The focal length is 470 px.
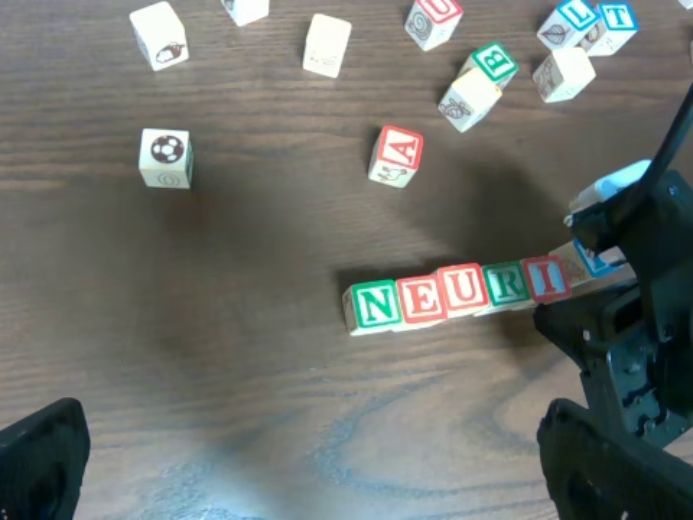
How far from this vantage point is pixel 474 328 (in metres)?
0.339

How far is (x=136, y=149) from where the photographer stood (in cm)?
32.8

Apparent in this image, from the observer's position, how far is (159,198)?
0.321m

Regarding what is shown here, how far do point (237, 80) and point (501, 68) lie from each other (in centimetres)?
20.6

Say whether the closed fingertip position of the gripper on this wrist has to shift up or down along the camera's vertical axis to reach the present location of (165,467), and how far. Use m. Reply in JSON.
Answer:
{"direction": "down", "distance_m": 0.091}

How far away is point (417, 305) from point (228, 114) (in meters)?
0.199

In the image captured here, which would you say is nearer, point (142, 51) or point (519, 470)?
point (519, 470)

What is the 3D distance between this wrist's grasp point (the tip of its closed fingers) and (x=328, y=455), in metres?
0.219

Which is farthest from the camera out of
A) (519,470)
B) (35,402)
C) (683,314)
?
(519,470)

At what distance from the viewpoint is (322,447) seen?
0.295 meters

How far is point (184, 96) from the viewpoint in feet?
1.141

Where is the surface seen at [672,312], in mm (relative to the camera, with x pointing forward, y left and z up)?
(220, -145, -24)

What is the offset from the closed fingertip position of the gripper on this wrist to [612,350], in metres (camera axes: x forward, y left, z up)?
(0.129, -0.130, -0.007)

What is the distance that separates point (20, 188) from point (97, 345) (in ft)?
0.407

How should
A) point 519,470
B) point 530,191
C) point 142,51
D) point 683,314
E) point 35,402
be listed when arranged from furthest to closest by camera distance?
point 530,191 → point 142,51 → point 519,470 → point 35,402 → point 683,314

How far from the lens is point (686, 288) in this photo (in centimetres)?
21.8

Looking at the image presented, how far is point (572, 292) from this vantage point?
1.192 ft

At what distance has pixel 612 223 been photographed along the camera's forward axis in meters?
0.221

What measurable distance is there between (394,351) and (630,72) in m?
0.342

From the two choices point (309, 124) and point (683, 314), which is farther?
point (309, 124)

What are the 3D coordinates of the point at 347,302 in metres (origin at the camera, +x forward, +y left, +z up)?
(0.309, 0.000, -0.028)

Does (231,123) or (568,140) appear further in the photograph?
(568,140)

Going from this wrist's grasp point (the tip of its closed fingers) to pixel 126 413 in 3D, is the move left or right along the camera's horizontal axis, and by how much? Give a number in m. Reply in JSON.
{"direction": "left", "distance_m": 0.127}

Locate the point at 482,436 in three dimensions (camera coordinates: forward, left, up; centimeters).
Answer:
(31.8, -9.0, -11.8)

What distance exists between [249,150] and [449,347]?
0.664 ft

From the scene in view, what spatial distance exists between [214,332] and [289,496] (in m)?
0.111

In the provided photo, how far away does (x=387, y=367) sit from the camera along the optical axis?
319 millimetres
